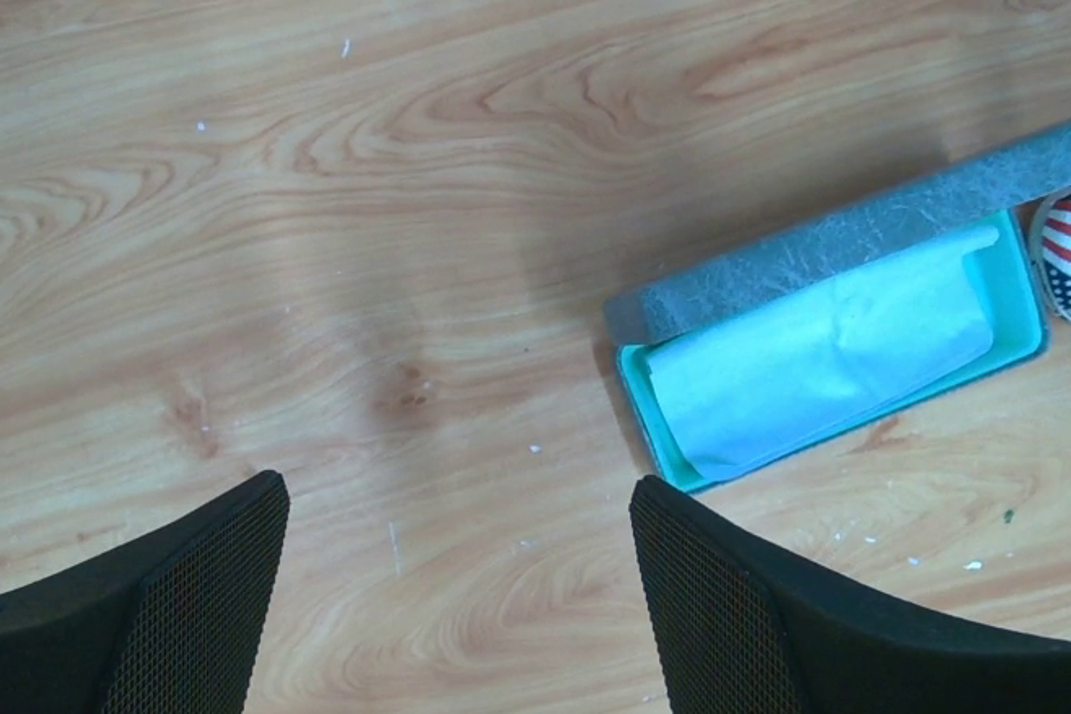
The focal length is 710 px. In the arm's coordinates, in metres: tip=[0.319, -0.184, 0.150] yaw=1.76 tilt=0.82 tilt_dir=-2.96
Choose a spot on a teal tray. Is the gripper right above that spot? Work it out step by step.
Teal tray: pixel (995, 267)
Spot straight below the gripper: (455, 425)
Error right in the picture: about 0.211 m
Error up in the picture: about 0.067 m
Picture right, in the arm's axes = (cos(yaw), sin(yaw)) = (cos(1.76), sin(1.76)) = (-0.188, 0.982)
Picture up, in the arm's axes = (-sin(yaw), cos(yaw)) = (-0.982, -0.188)
Move = error right * picture right + error up * picture up = 0.211 * (-0.188, 0.982) + 0.067 * (-0.982, -0.188) = (-0.105, 0.195) m
New position = tip + move = (0.319, -0.184) + (-0.105, 0.195) = (0.214, 0.011) m
Length of the move = sqrt((-0.105)^2 + 0.195^2) = 0.221 m
Lined up (within 0.02 m)? 0.221 >= 0.02, so no
